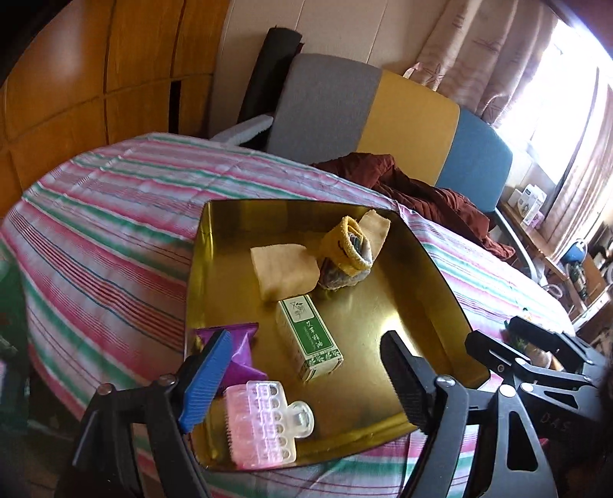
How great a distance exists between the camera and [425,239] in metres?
0.413

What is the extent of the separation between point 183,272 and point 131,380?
137 millimetres

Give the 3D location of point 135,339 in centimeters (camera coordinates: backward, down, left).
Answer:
(-17.8, 7.0, 16.6)

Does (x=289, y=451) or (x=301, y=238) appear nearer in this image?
(x=289, y=451)

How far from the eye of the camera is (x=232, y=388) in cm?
14.5

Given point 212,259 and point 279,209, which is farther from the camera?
point 279,209

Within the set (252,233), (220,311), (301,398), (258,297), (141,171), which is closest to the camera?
(301,398)

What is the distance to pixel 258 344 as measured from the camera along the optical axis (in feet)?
0.692

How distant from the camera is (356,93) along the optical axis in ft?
2.458

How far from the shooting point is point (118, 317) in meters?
0.185

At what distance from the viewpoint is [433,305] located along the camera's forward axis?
0.268 metres

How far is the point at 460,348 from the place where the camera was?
21.9cm

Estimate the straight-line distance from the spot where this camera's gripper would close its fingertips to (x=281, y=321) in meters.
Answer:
0.084

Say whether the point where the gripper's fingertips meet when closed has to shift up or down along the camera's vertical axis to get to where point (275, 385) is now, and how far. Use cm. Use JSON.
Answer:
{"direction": "down", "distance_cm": 5.1}

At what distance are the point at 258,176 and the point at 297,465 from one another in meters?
0.448

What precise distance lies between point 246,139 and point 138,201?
1.658 ft

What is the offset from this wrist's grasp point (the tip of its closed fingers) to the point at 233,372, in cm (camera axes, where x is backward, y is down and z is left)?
(-2.7, 4.3, 5.3)

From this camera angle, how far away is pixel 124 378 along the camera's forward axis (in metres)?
0.148

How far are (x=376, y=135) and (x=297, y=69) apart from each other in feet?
1.477

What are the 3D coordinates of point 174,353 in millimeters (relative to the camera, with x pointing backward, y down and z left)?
(-184, 79, 121)

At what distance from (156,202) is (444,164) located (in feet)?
3.408

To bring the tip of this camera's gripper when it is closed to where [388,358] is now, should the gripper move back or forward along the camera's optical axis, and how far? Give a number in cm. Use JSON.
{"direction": "back", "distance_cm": 3.0}

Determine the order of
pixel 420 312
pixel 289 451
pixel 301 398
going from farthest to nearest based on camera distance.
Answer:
1. pixel 420 312
2. pixel 301 398
3. pixel 289 451

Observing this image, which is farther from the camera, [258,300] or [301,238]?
[301,238]

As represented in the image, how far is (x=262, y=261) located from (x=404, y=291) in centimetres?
19.3

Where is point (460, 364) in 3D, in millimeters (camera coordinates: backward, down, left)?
(-215, 112, -181)

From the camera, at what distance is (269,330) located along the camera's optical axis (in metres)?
0.224
